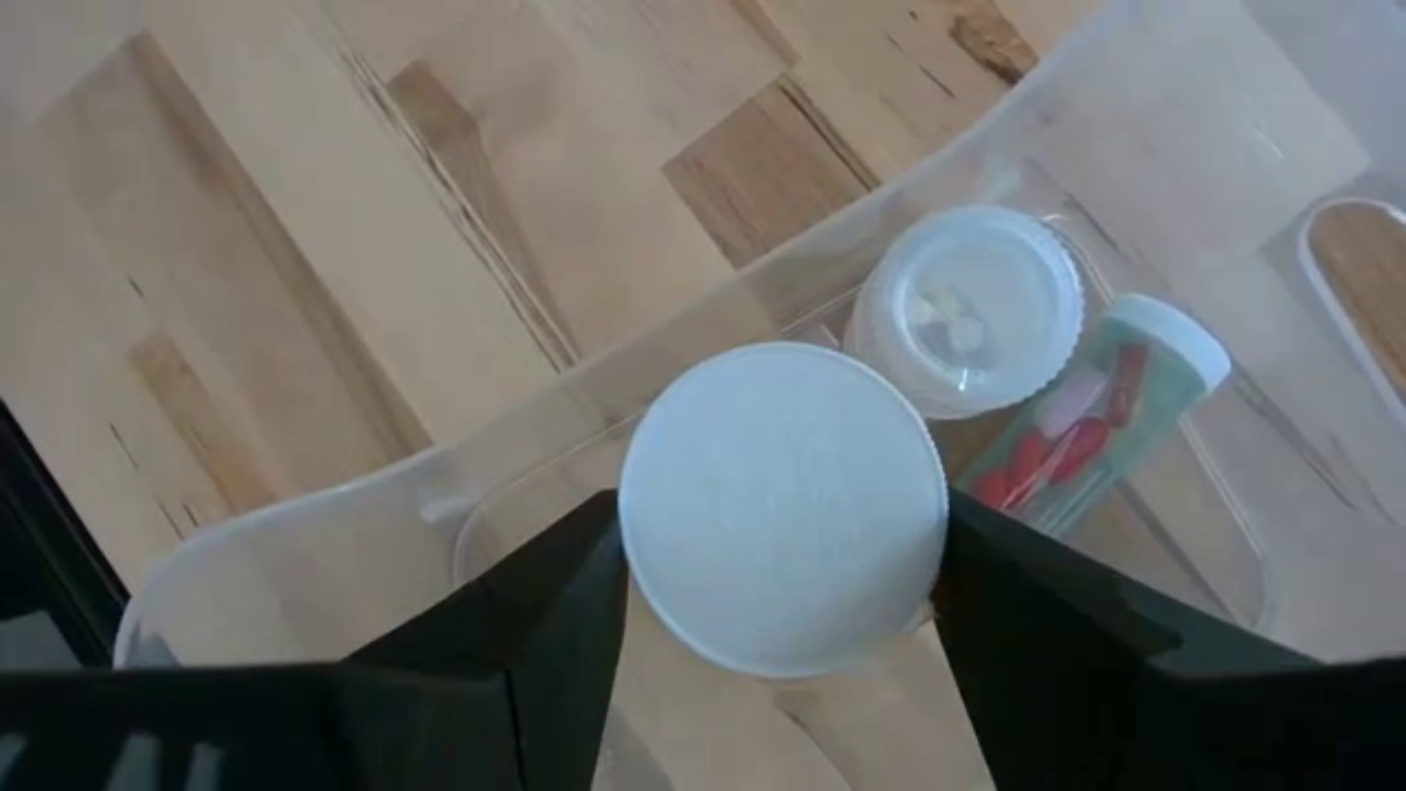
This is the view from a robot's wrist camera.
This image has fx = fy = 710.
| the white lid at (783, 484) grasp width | 4.3 centimeters |
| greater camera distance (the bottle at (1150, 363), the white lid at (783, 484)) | the bottle |
